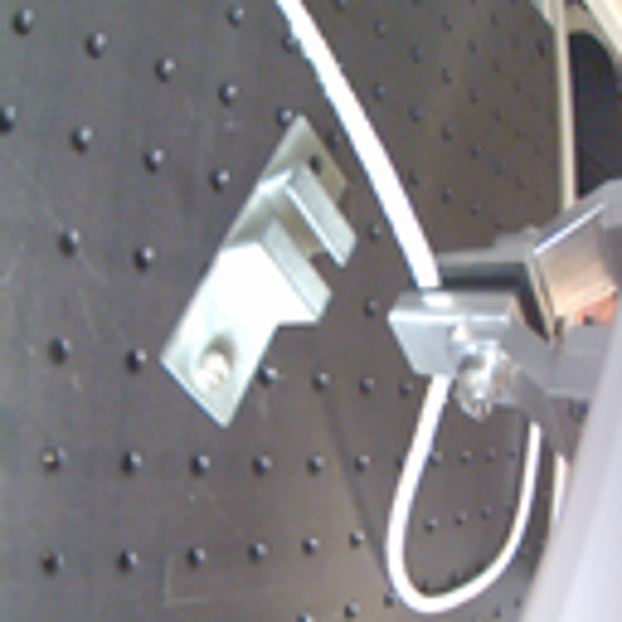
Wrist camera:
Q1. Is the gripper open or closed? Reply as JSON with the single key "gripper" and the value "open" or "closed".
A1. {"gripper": "closed"}

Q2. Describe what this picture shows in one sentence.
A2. A white cable passes through grey metal jaws beside a slotted metal bracket fixed to a dark board covered with a grid of holes.

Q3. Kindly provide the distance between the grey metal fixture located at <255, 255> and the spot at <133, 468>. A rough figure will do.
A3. approximately 63 millimetres

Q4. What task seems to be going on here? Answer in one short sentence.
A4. A cable seems to be getting routed into a slotted metal bracket.

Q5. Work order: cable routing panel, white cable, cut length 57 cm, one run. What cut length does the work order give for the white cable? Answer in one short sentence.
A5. The work order gives a cut length of 57 cm.

